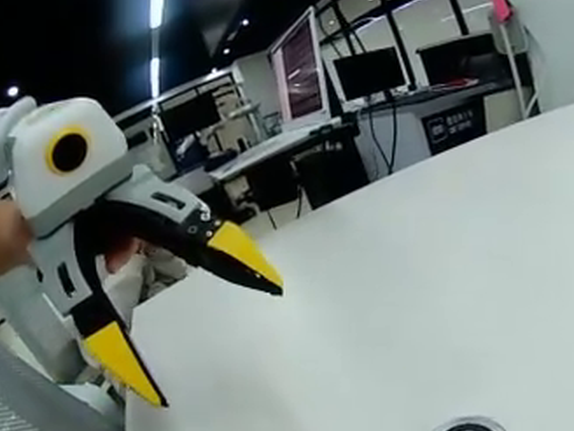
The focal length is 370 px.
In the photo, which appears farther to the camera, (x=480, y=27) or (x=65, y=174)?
(x=480, y=27)

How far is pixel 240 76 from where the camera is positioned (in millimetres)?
4942

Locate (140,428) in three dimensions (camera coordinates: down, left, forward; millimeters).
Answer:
(160, 120, 241)

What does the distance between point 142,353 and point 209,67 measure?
5300mm

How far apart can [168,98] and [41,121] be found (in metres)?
5.189

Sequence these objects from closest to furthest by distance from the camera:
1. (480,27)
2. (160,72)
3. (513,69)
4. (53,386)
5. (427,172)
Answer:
1. (53,386)
2. (427,172)
3. (513,69)
4. (480,27)
5. (160,72)

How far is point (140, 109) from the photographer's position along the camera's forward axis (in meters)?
4.810

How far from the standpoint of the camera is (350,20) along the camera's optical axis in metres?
4.351

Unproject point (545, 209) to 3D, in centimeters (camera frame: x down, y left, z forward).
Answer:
(-1.9, -26.6, 32.1)

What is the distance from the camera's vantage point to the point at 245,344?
0.303 meters

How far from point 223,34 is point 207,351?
778 millimetres

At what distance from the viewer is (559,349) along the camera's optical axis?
0.161 metres

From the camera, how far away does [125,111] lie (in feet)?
15.771

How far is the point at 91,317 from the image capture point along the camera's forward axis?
16.0 cm

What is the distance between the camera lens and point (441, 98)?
191.1 cm

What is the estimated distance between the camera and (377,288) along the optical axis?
1.009 feet

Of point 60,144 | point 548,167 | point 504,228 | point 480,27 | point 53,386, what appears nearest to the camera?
point 60,144

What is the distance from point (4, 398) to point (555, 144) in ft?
2.549

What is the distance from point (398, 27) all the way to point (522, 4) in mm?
2174

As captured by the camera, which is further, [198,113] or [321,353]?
[198,113]

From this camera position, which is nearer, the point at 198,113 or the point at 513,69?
the point at 513,69

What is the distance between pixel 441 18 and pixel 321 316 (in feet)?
12.954

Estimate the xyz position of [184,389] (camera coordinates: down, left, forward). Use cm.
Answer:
(13.8, 8.7, 27.2)
